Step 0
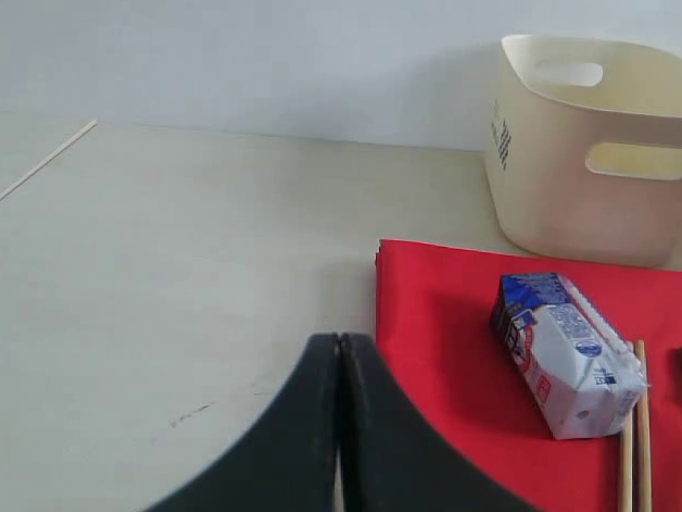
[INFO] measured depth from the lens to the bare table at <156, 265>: 0.452 m
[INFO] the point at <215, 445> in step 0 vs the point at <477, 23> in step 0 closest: the point at <215, 445> in step 0
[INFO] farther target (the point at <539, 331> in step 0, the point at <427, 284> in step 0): the point at <427, 284> in step 0
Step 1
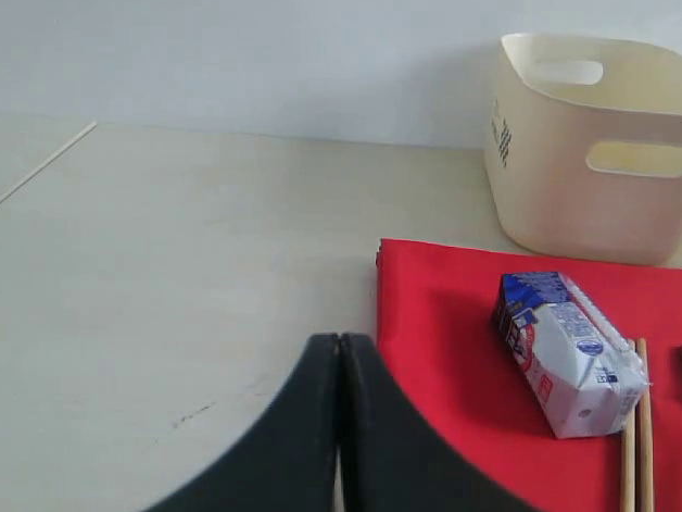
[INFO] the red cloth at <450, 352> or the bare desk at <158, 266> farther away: the bare desk
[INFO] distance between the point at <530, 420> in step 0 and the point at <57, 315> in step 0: 0.335 m
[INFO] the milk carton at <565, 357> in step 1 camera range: 0.316 m
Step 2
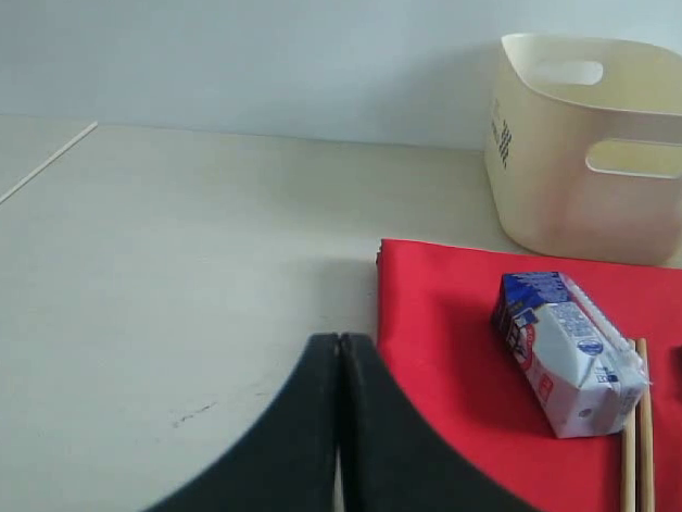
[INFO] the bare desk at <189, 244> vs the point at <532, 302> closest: the point at <532, 302>
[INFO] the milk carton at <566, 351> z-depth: 0.318 m
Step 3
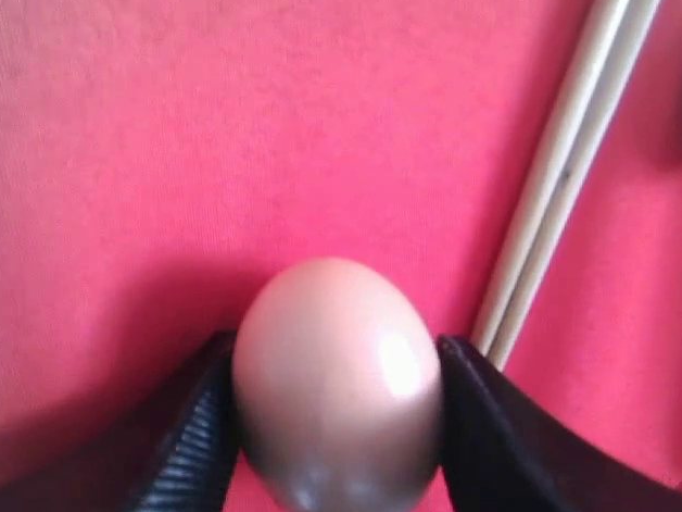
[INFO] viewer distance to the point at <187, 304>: 0.118 m
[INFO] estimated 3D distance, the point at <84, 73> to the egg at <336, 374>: 0.072 m
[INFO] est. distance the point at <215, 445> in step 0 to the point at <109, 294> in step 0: 0.168 m
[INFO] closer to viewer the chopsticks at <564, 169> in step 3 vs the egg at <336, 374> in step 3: the egg
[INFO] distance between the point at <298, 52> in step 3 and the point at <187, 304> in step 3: 0.059 m
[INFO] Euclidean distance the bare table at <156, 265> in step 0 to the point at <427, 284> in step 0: 0.226 m
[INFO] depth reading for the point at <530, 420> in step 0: 0.334 m
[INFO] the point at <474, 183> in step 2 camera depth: 0.603 m
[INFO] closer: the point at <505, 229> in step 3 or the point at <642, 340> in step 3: the point at <505, 229> in step 3
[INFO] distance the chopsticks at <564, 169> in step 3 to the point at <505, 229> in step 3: 0.020 m
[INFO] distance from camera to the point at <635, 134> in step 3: 0.133 m
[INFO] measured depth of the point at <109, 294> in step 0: 0.420 m
